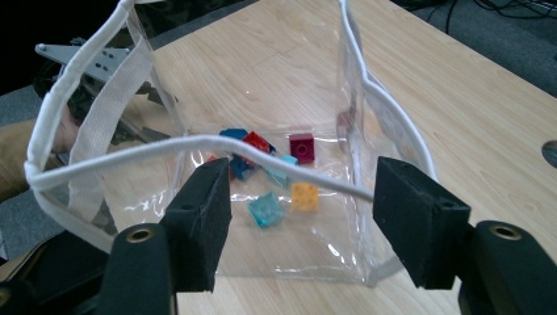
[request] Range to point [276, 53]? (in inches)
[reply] 19.5 in
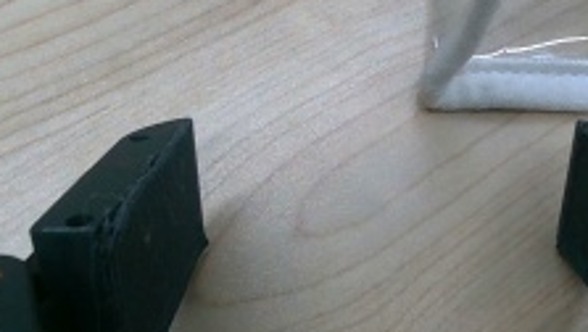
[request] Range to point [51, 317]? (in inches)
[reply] 2.7 in
